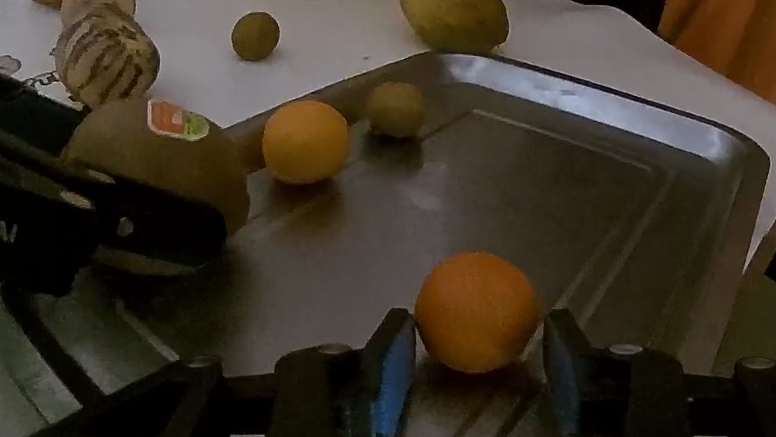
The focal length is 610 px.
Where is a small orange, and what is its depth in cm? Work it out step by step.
Pixel: (475, 309)
Edge pixels: (423, 283), (527, 343)
Span in pixels = sqrt((527 - 423)**2 + (343 - 283)**2) = 120 px
Real span ~ 3.0 cm
Distance = focal length * real span / span in pixels = 610 * 3.0 / 120 = 15.2 cm
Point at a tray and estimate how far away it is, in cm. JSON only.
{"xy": [626, 206], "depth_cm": 26.2}
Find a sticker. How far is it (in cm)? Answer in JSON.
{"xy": [166, 120], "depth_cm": 16.7}
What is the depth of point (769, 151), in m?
0.373
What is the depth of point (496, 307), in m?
0.145
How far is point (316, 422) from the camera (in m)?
0.074
